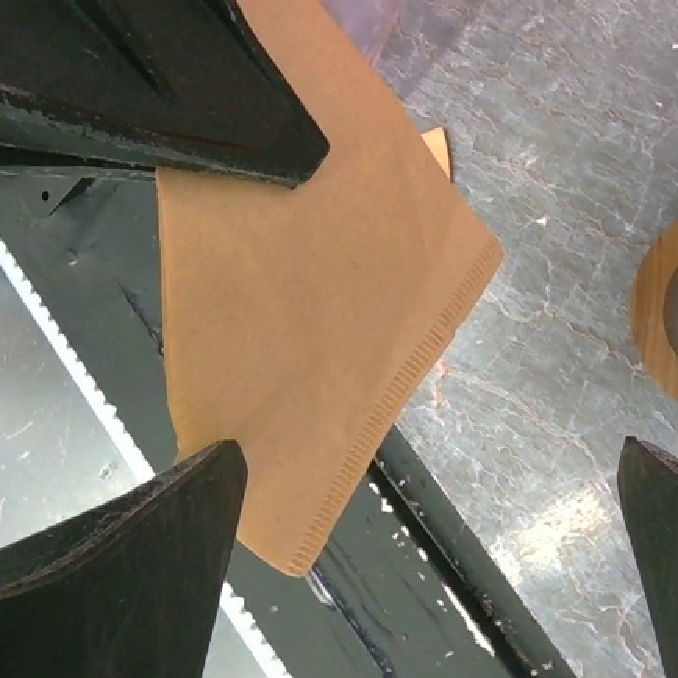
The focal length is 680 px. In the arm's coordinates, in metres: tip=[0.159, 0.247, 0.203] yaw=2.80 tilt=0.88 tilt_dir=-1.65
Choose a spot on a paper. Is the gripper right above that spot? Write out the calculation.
Paper: at (327, 274)
Where the gripper would land: (551, 395)
Gap right in the picture ≈ -0.026 m
Gap up in the picture ≈ 0.042 m
Picture right, in the arm's axes = (cos(yaw), sin(yaw)) = (cos(2.80), sin(2.80)) = (-0.942, 0.335)
Picture up, in the arm's axes = (-sin(yaw), cos(yaw)) = (-0.335, -0.942)
Move = gap right × picture right + gap up × picture up = -0.026 × (-0.942, 0.335) + 0.042 × (-0.335, -0.942) = (0.010, -0.048) m
New position = tip + move = (0.159, 0.247) + (0.010, -0.048) = (0.169, 0.199) m
Distance to move = √(0.010² + (-0.048)²) = 0.049 m
Lined up (within 0.02 m)? 0.049 ≥ 0.02, so no
